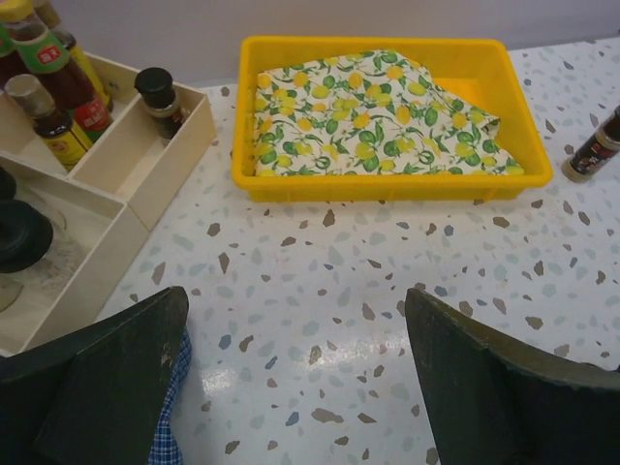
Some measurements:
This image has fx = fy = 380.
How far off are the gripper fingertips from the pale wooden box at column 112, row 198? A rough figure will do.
Around 0.32 metres, I'd say.
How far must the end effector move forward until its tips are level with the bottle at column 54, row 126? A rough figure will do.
0.25 metres forward.
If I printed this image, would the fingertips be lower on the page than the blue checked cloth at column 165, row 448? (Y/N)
N.
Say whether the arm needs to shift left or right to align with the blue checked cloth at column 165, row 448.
The answer is left.
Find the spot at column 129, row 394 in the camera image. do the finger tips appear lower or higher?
The finger tips are higher in the camera image.
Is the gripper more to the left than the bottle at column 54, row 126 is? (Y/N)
N.
